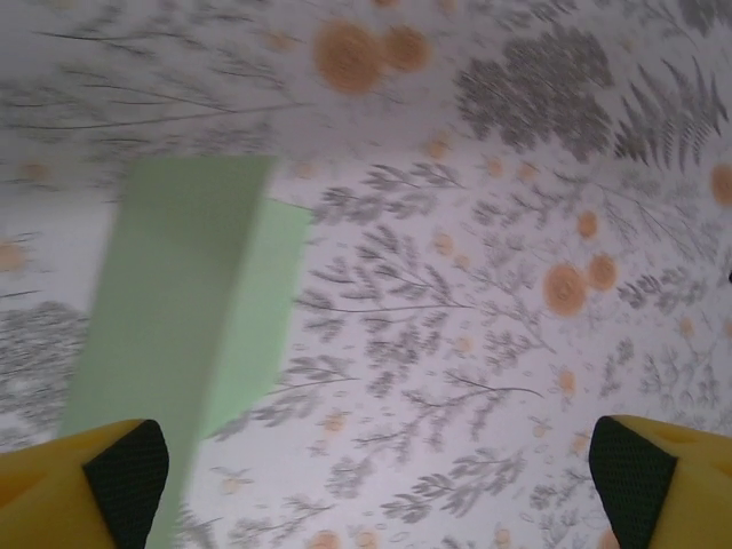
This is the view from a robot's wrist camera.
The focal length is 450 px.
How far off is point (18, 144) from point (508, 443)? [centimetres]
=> 32.9 centimetres
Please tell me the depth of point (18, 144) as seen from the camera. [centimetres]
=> 21.0 centimetres
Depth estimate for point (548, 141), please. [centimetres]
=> 33.0 centimetres
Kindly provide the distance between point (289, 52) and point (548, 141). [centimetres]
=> 19.5 centimetres
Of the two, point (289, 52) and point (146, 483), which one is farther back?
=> point (289, 52)
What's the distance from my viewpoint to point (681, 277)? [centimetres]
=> 37.6 centimetres
